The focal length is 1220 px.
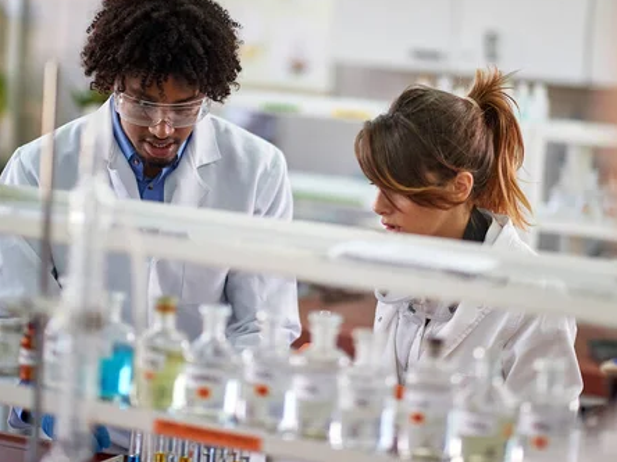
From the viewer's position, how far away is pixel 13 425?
290cm

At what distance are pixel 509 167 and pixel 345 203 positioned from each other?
8.82 feet

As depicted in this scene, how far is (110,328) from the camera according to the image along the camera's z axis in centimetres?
188

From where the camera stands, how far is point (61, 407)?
176 centimetres

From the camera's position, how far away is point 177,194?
294 centimetres

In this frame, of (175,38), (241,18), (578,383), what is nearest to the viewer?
(578,383)

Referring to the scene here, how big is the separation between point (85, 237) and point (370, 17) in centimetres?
416

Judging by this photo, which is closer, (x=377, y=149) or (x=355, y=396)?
(x=355, y=396)

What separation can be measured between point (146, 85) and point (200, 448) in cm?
85

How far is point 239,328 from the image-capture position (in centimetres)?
284

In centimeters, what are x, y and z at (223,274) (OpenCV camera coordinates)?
(-20, 10, 293)

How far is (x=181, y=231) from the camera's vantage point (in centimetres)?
186

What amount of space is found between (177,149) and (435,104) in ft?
2.11

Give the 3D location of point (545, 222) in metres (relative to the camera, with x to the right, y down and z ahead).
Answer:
(0.91, -0.03, 4.68)

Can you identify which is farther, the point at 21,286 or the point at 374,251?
the point at 21,286

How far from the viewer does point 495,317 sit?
2417mm

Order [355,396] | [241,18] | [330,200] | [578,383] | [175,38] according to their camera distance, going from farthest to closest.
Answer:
1. [241,18]
2. [330,200]
3. [175,38]
4. [578,383]
5. [355,396]

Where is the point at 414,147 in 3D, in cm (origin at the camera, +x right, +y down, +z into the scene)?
(22, -17, 246)

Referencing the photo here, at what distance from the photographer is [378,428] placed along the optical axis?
5.71ft

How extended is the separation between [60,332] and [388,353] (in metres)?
0.80

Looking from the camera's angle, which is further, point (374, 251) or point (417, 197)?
point (417, 197)

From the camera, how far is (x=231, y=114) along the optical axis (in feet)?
20.1

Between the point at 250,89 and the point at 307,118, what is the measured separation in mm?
342
